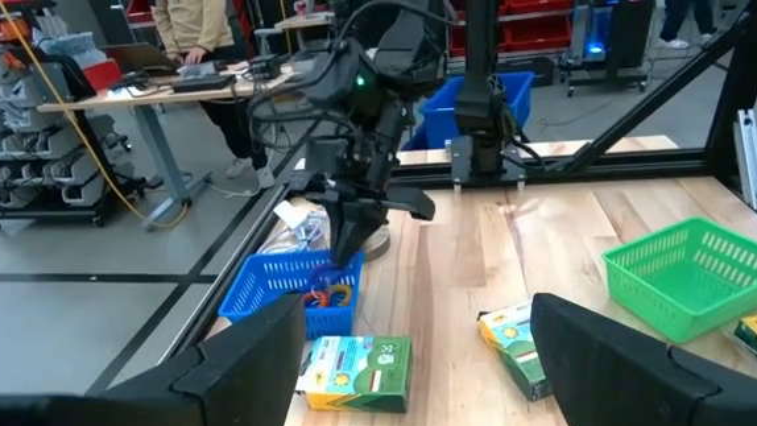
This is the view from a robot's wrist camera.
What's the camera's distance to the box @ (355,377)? Roughly 40.8 centimetres.
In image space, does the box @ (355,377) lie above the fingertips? No.
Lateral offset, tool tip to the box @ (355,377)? Left by 3.8 centimetres.
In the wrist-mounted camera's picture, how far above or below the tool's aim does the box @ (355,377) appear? Down by 20.6 centimetres.
